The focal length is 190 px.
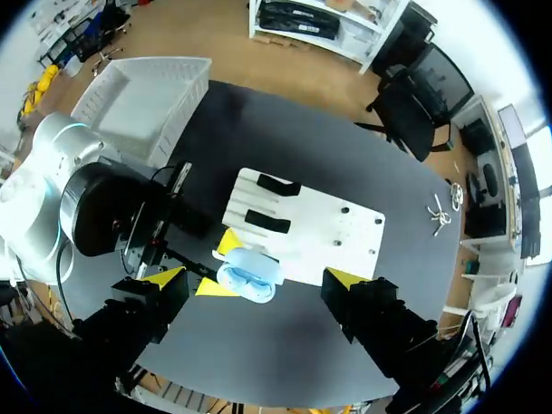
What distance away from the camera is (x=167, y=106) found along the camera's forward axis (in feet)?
1.095

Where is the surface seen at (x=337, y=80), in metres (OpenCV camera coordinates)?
(0.556, -1.088, 1.336)

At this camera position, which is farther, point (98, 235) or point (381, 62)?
point (381, 62)

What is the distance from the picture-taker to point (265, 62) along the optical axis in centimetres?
127.8

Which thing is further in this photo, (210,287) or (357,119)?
(357,119)

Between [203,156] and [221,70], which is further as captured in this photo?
[221,70]

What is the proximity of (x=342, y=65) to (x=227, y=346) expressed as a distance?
2.080m

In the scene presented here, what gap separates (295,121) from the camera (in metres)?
0.363

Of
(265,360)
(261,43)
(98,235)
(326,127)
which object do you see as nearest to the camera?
(98,235)

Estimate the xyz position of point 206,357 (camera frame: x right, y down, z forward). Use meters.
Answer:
(-0.126, 0.290, 0.264)

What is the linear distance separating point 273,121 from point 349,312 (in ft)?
1.176

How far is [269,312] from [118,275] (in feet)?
0.996

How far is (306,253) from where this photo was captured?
31.5cm

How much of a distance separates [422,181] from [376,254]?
0.819 feet

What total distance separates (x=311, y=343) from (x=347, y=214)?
0.258m

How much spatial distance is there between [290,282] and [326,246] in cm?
8.7

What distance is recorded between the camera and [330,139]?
0.366 metres

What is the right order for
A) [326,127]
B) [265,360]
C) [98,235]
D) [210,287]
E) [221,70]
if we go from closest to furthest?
1. [98,235]
2. [210,287]
3. [265,360]
4. [326,127]
5. [221,70]

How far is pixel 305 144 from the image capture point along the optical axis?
35.6 centimetres

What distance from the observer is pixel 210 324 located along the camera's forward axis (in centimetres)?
28.0

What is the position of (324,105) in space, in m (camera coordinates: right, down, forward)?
(0.378, -0.753, 1.261)

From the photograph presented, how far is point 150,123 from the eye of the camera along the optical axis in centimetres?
32.4

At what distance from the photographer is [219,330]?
280 millimetres
